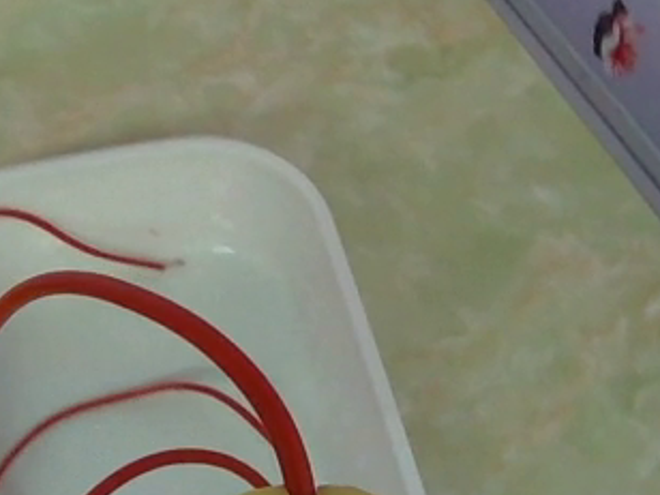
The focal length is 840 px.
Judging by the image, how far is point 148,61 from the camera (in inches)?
16.76

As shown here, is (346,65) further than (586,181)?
Yes

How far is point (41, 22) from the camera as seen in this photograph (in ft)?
1.427

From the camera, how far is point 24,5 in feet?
1.446

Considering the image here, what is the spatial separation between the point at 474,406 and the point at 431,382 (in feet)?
0.063

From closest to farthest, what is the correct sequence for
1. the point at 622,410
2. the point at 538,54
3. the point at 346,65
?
the point at 622,410 → the point at 346,65 → the point at 538,54

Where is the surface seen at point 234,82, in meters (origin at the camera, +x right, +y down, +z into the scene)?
(-0.049, -0.085, 0.422)

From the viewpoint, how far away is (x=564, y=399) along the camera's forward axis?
0.347 meters

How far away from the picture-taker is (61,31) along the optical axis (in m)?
0.432

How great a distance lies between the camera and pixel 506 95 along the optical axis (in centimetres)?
43.1

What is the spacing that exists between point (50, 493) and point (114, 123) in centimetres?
17.9

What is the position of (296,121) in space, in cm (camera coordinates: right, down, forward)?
(-1.7, -6.3, 41.2)

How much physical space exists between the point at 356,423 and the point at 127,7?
270 mm

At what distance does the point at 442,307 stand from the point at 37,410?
0.172m

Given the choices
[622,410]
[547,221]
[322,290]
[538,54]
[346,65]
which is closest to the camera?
[322,290]

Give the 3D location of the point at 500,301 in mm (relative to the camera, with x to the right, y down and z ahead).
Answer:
(74, 23, 369)

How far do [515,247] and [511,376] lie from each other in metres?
0.063

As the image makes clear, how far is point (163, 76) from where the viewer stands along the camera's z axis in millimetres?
421

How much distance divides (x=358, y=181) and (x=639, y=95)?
192mm

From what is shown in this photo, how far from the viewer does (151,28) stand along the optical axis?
17.24 inches

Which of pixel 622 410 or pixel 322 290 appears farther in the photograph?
pixel 622 410

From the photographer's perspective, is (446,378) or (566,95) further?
(566,95)

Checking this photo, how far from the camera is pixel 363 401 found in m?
0.289
